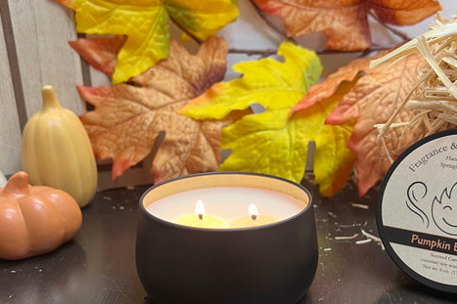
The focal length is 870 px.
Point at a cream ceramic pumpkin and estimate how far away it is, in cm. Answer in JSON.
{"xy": [59, 151], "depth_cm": 50.5}
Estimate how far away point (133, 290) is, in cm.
42.9
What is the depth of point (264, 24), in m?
0.56
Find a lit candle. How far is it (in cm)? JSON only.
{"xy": [226, 250], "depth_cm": 37.9}
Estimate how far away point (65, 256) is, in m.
0.47
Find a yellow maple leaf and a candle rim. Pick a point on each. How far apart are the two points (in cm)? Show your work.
Yellow maple leaf: pixel (278, 119), depth: about 52.4 cm
Candle rim: pixel (294, 185), depth: about 42.1 cm
Gap across the image: about 4.3 cm
Depth gap = 52.4 - 42.1 = 10.3 cm
Straight-line distance = sqrt(gap across the image^2 + depth gap^2) = sqrt(4.3^2 + 10.3^2) = 11.2 cm
